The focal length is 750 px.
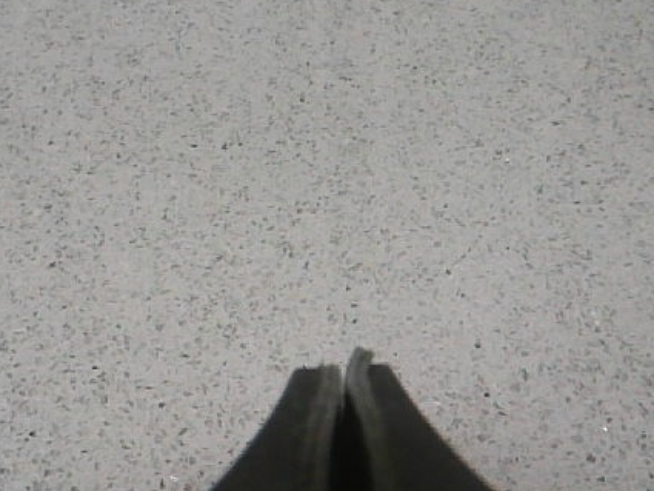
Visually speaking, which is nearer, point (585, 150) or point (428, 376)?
point (428, 376)

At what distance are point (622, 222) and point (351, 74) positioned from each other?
0.464ft

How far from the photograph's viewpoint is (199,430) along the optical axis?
27.4 centimetres

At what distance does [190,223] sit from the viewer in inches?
12.61

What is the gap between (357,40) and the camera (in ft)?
1.225

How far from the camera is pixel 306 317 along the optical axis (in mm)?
296

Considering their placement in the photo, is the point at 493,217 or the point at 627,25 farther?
the point at 627,25

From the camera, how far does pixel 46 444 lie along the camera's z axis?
0.274m

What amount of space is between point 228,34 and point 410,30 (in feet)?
0.298

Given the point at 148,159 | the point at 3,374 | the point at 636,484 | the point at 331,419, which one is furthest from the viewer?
the point at 148,159

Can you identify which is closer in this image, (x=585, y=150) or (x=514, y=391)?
(x=514, y=391)

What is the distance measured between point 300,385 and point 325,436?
17mm

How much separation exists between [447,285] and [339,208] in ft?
0.188

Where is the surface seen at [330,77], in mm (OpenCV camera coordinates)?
(2, -80, 361)

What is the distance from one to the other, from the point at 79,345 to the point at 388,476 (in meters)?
0.234

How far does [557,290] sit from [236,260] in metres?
0.130

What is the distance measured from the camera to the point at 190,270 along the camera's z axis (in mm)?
309

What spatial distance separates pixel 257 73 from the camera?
1.196 ft

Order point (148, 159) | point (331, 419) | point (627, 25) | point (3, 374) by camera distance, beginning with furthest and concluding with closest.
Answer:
point (627, 25) > point (148, 159) > point (3, 374) > point (331, 419)

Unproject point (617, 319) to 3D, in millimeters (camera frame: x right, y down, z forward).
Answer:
(112, 28, 291)

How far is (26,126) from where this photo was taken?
0.352m

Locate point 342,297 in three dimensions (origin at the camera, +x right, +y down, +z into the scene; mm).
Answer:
(6, 21, 300)

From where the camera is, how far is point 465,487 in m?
0.081
